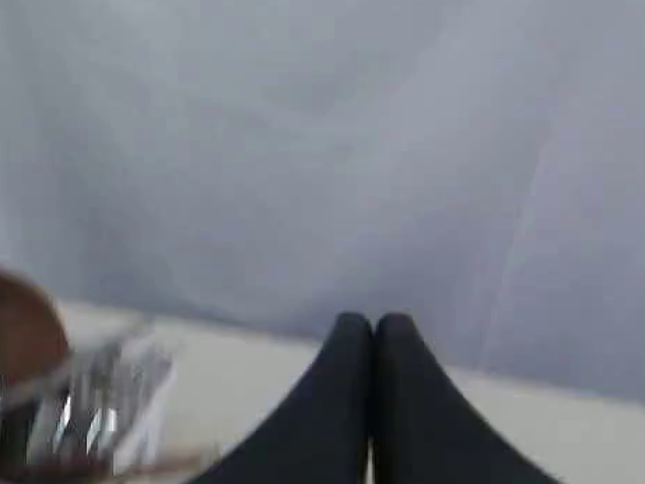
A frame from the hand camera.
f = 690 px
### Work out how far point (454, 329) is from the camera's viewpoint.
roughly 65.9 cm

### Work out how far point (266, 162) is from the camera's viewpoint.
roughly 62.4 cm

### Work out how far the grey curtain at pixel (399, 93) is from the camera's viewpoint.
roughly 58.8 cm

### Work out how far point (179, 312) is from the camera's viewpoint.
roughly 68.7 cm

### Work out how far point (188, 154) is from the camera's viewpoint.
roughly 63.0 cm

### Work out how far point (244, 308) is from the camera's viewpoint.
roughly 67.8 cm

